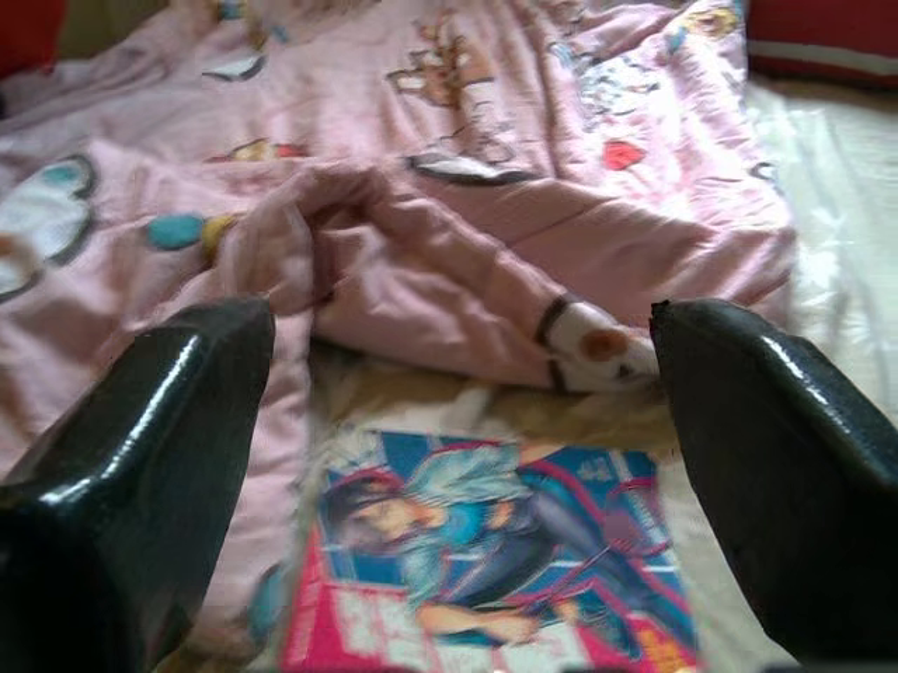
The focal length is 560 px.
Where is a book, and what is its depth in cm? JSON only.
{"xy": [463, 554], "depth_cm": 30.0}
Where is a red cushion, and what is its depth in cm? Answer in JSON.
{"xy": [843, 41], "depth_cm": 80.7}
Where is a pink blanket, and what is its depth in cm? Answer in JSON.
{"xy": [466, 188], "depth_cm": 42.4}
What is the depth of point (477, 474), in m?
0.34
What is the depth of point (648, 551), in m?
0.31
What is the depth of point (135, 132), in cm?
55.3
